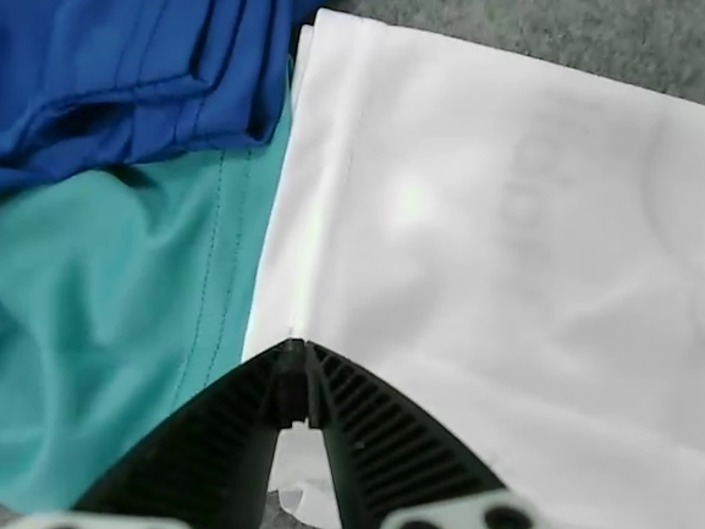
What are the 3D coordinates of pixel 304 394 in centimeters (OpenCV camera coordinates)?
(-1.0, 2.6, 11.4)

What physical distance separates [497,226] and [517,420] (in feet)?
0.185

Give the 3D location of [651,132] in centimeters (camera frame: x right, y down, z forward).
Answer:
(8.6, -3.8, 16.4)

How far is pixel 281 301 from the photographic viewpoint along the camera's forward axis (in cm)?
15.3

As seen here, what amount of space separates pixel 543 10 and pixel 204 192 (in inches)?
4.30

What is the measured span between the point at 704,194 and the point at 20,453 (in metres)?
0.206

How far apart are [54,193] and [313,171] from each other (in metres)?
0.067

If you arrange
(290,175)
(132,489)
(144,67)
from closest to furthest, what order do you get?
(132,489) < (144,67) < (290,175)

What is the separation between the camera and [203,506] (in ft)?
0.261

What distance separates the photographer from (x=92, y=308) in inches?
5.87

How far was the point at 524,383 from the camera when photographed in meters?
0.163

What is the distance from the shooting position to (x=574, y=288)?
16.2 centimetres

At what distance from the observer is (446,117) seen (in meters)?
0.153

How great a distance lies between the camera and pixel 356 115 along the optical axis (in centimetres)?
14.8

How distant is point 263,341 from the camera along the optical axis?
157mm

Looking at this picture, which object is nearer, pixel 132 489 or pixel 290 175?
pixel 132 489

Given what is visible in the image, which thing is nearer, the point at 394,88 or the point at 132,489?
the point at 132,489
